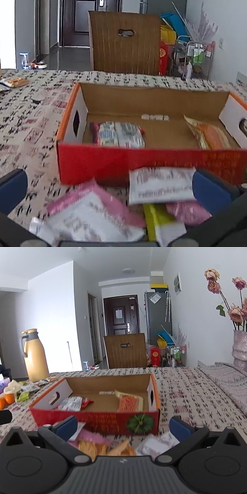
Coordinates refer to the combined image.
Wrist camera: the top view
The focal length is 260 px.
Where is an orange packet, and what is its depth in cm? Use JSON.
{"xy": [212, 135], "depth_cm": 42.2}
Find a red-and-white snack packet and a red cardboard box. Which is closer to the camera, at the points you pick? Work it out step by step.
Red-and-white snack packet: at (117, 134), depth ≈ 39.3 cm
Red cardboard box: at (150, 162), depth ≈ 30.8 cm
Comparison: 30.8 < 39.3
Answer: red cardboard box
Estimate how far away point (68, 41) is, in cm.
473.1
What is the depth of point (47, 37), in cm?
388.8
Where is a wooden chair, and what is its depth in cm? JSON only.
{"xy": [126, 42], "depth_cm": 130.3}
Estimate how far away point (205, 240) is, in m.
0.06
